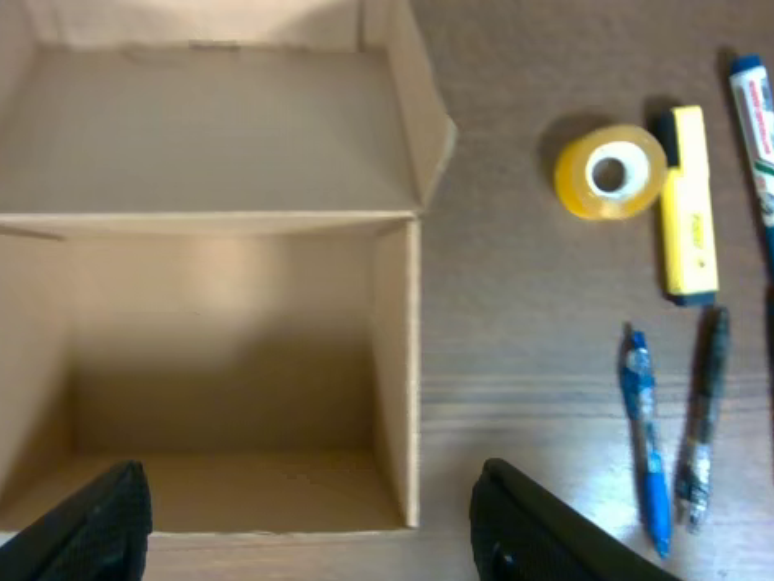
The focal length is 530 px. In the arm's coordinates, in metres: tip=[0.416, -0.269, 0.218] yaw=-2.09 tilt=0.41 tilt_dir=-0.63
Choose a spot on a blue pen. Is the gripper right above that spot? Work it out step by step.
Blue pen: pixel (638, 376)
Where the gripper would land: (302, 334)
Error right in the image ≈ 0.207 m
Error up in the image ≈ -0.026 m
Image right, in the arm's axes = (cos(yaw), sin(yaw)) = (cos(-2.09), sin(-2.09)) = (-0.496, -0.868)
Image up, in the arm's axes = (-sin(yaw), cos(yaw)) = (0.868, -0.496)
Move = error right * image right + error up * image up = 0.207 * (-0.496, -0.868) + (-0.026) * (0.868, -0.496) = (-0.125, -0.167) m
Goal = tip + move = (0.416, -0.269) + (-0.125, -0.167) = (0.291, -0.436) m
Length of the move = sqrt((-0.125)^2 + (-0.167)^2) = 0.209 m
Lined up (within 0.02 m)? 0.209 >= 0.02, so no
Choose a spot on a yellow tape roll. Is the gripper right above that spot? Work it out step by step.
Yellow tape roll: pixel (609, 178)
Where the gripper would land: (302, 334)
Error right in the image ≈ 0.187 m
Error up in the image ≈ 0.096 m
Image right, in the arm's axes = (cos(yaw), sin(yaw)) = (cos(-2.09), sin(-2.09)) = (-0.496, -0.868)
Image up, in the arm's axes = (-sin(yaw), cos(yaw)) = (0.868, -0.496)
Move = error right * image right + error up * image up = 0.187 * (-0.496, -0.868) + 0.096 * (0.868, -0.496) = (-0.009, -0.210) m
Goal = tip + move = (0.416, -0.269) + (-0.009, -0.210) = (0.407, -0.479) m
Length of the move = sqrt((-0.009)^2 + (-0.210)^2) = 0.210 m
Lined up (within 0.02 m)? 0.210 >= 0.02, so no
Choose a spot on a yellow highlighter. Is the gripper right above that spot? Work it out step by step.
Yellow highlighter: pixel (678, 130)
Where the gripper would land: (302, 334)
Error right in the image ≈ 0.219 m
Error up in the image ≈ 0.121 m
Image right, in the arm's axes = (cos(yaw), sin(yaw)) = (cos(-2.09), sin(-2.09)) = (-0.496, -0.868)
Image up, in the arm's axes = (-sin(yaw), cos(yaw)) = (0.868, -0.496)
Move = error right * image right + error up * image up = 0.219 * (-0.496, -0.868) + 0.121 * (0.868, -0.496) = (-0.004, -0.250) m
Goal = tip + move = (0.416, -0.269) + (-0.004, -0.250) = (0.412, -0.519) m
Length of the move = sqrt((-0.004)^2 + (-0.250)^2) = 0.250 m
Lined up (within 0.02 m)? 0.250 >= 0.02, so no
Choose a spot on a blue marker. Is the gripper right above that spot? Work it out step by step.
Blue marker: pixel (751, 89)
Where the gripper would land: (302, 334)
Error right in the image ≈ 0.263 m
Error up in the image ≈ 0.146 m
Image right, in the arm's axes = (cos(yaw), sin(yaw)) = (cos(-2.09), sin(-2.09)) = (-0.496, -0.868)
Image up, in the arm's axes = (-sin(yaw), cos(yaw)) = (0.868, -0.496)
Move = error right * image right + error up * image up = 0.263 * (-0.496, -0.868) + 0.146 * (0.868, -0.496) = (-0.004, -0.301) m
Goal = tip + move = (0.416, -0.269) + (-0.004, -0.301) = (0.412, -0.570) m
Length of the move = sqrt((-0.004)^2 + (-0.301)^2) = 0.301 m
Lined up (within 0.02 m)? 0.301 >= 0.02, so no
